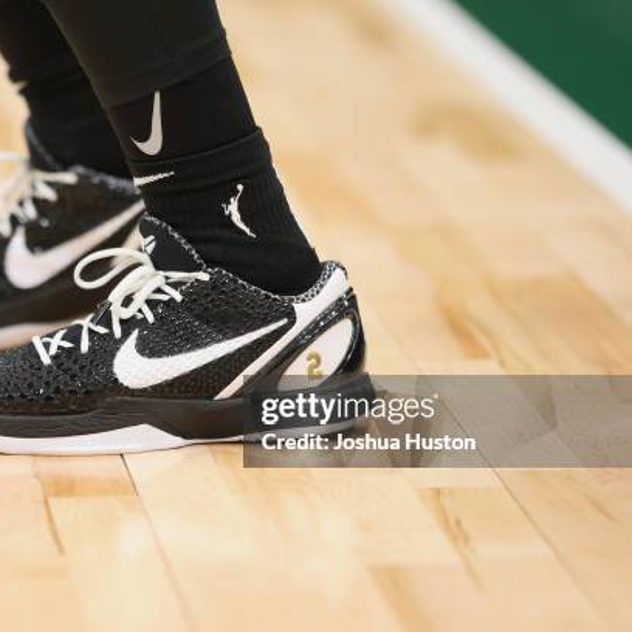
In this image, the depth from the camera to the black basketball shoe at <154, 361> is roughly 1.661m.
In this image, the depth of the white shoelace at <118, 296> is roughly 1.674m.
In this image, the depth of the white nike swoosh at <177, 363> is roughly 1.659m.
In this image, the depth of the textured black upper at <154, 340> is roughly 1.662m.
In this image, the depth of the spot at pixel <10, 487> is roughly 1.639m.
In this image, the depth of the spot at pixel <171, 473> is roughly 1.656m.
